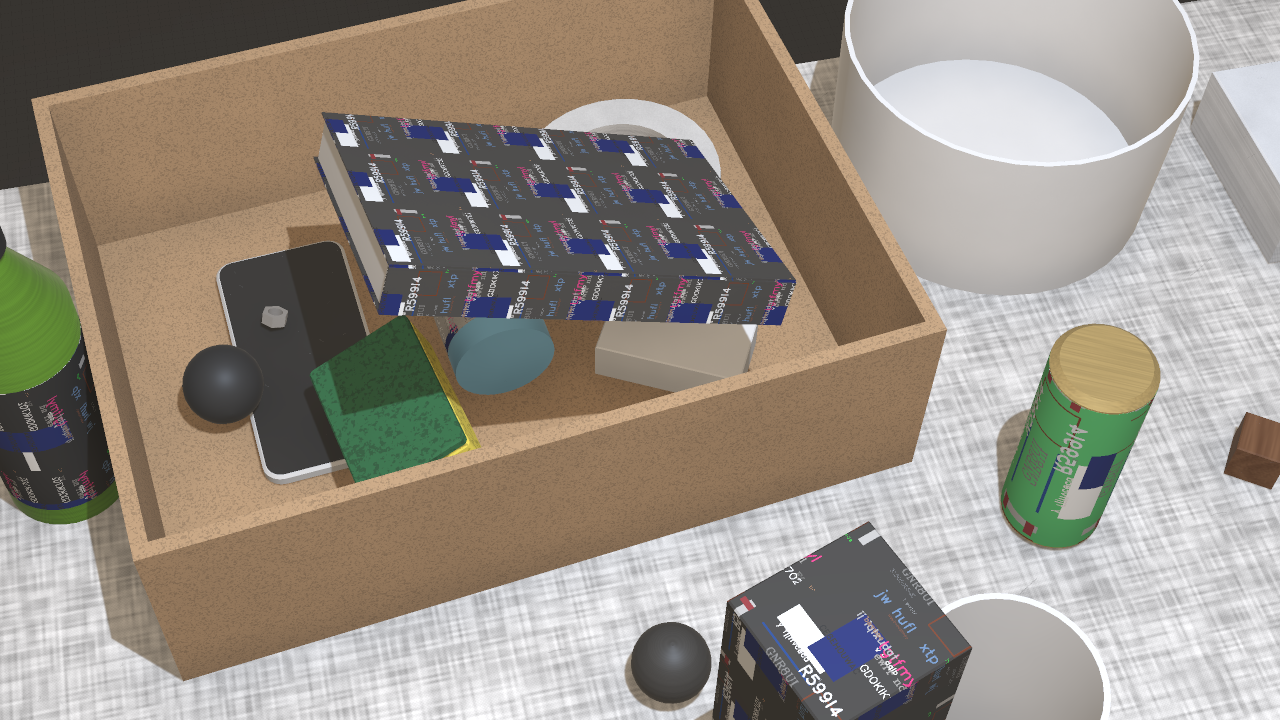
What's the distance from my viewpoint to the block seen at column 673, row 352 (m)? 0.980 m
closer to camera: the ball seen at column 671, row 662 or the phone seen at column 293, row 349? the ball
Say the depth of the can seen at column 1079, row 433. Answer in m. 0.857 m
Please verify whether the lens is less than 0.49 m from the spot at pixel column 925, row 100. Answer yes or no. no
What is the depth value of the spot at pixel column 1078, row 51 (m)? 1.119 m
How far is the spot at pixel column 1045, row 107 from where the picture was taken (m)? 1.131 m
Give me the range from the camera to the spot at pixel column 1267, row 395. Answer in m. 1.008 m
